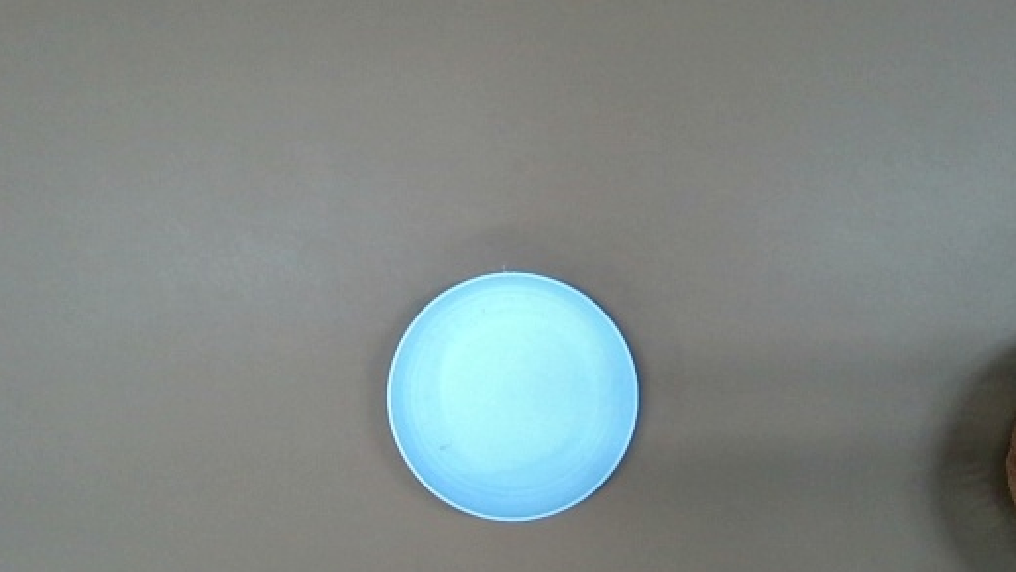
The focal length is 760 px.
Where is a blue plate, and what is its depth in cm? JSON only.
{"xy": [513, 382], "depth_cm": 62.3}
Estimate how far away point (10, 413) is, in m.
0.64
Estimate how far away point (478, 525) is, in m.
0.64
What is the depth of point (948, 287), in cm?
61.8
